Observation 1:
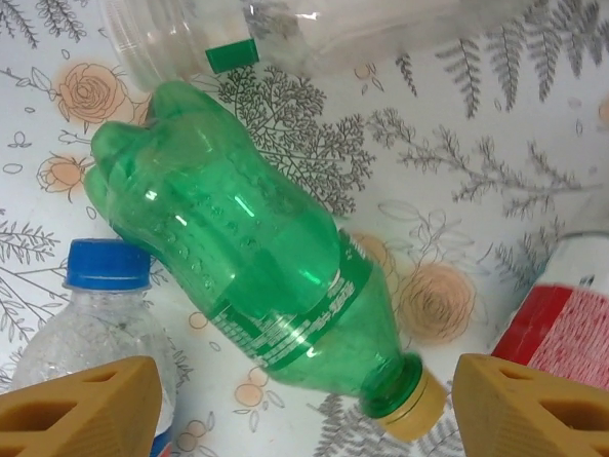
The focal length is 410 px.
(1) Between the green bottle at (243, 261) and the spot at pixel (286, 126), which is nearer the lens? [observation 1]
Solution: The green bottle at (243, 261)
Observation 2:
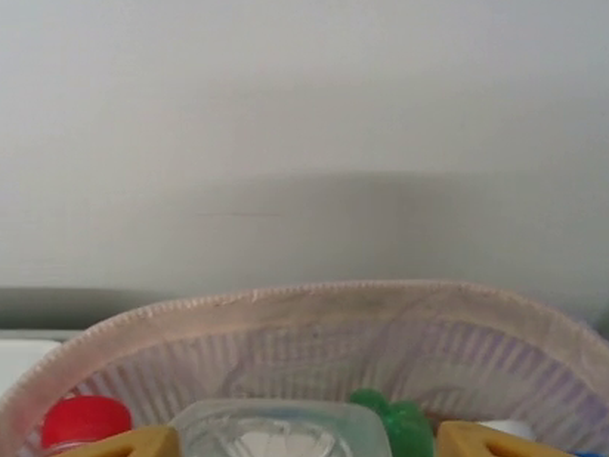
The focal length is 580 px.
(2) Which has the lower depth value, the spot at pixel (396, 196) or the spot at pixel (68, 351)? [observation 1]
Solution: The spot at pixel (68, 351)
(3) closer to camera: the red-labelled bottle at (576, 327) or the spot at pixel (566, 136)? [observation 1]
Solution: The red-labelled bottle at (576, 327)
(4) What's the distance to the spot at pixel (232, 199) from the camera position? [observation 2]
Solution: ~17.8in
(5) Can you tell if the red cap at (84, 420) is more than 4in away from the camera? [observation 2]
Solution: Yes
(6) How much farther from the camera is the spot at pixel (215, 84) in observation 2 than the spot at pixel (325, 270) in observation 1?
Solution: 9.1in
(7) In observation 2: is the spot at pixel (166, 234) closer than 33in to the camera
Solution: Yes
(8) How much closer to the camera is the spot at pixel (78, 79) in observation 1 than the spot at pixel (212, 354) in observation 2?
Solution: 2.8in
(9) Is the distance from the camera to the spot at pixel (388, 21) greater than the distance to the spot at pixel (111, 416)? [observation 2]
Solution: Yes
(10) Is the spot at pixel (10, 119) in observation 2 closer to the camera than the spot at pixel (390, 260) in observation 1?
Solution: No
